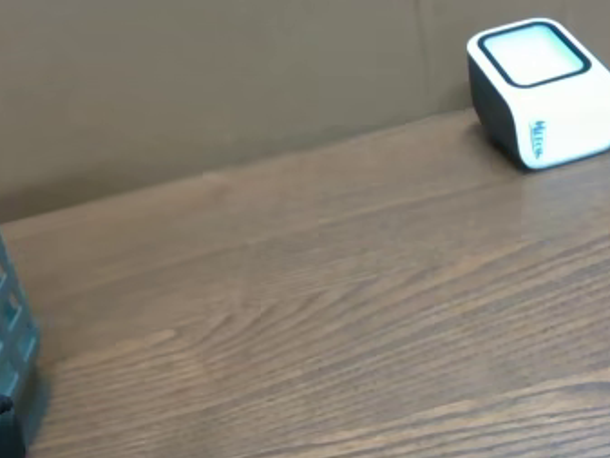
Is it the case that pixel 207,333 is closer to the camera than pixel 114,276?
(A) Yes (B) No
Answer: A
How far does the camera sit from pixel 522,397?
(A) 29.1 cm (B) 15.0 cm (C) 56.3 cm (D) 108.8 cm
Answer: A
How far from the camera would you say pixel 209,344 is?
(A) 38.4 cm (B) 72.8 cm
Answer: A
